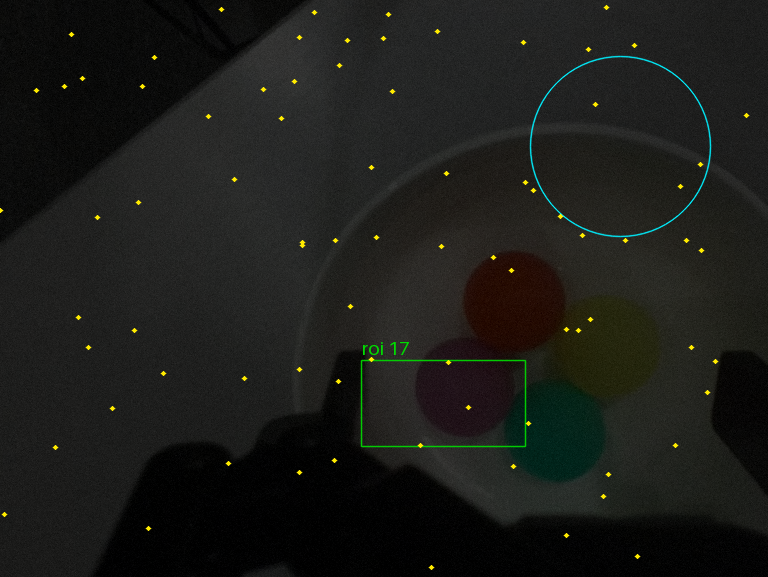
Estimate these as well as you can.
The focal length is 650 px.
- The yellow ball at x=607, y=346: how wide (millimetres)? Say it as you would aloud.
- thirty-seven millimetres
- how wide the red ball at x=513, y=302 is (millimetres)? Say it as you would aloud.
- thirty-nine millimetres
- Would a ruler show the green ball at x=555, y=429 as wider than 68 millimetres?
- no
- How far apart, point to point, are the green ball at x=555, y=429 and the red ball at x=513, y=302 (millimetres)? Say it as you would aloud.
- forty-nine millimetres
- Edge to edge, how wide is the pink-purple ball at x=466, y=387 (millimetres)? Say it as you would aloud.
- thirty-eight millimetres
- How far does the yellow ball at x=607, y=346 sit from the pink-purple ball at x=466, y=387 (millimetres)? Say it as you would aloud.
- fifty-five millimetres
